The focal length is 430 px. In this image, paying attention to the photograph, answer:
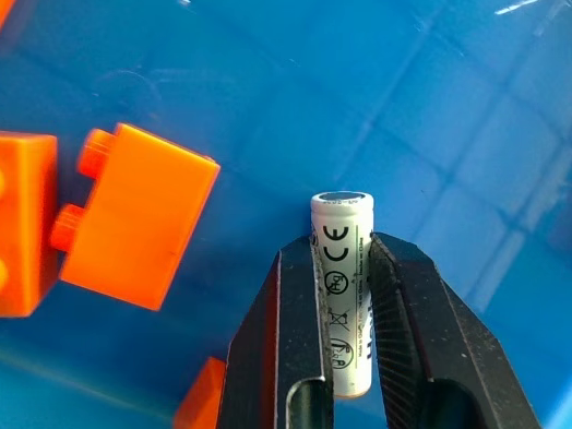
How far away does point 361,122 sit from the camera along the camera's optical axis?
0.351 ft

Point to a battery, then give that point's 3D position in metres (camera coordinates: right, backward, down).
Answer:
(344, 290), at (0.013, -0.098, 0.017)

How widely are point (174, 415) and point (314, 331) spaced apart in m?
0.065

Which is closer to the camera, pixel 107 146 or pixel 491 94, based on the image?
pixel 107 146

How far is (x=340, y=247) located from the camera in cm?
9.5

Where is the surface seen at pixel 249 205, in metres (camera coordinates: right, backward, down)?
(-0.009, -0.104, -0.002)

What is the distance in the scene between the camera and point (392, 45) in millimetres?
105

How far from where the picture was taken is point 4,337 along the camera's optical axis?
9.7cm

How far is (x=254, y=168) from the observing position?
0.337 ft

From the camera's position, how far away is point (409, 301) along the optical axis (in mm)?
70

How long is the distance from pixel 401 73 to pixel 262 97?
36 mm

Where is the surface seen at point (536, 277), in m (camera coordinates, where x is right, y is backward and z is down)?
(0.074, -0.127, 0.019)

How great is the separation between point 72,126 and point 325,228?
5.9cm

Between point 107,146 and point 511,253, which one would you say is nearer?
point 107,146

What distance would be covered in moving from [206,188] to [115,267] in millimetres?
25

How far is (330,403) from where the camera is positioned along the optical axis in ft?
0.196

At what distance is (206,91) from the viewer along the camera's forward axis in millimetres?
97

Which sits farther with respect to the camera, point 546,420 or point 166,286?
point 546,420
